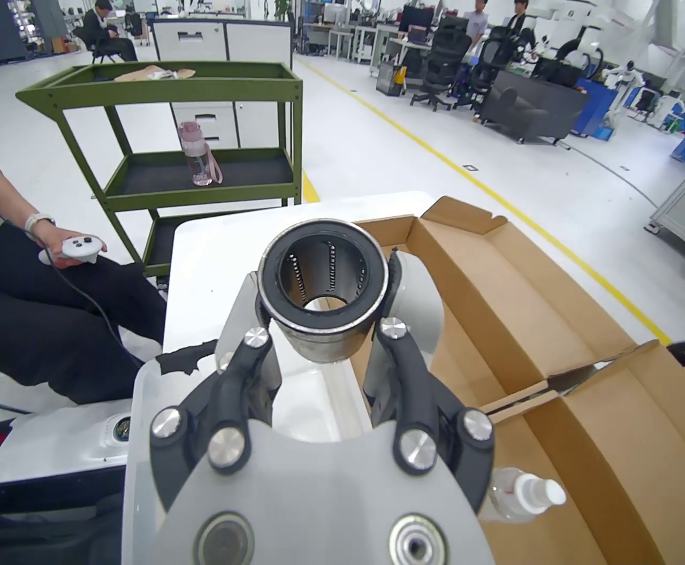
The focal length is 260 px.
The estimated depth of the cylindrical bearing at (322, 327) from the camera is 9.7 centimeters.
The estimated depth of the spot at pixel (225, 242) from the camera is 49.6 centimeters.
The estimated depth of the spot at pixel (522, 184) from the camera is 207.8 centimeters.
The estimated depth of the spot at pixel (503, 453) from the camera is 27.9 centimeters.
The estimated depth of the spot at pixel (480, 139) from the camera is 278.0 centimeters.
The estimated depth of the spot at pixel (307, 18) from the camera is 471.7 centimeters.
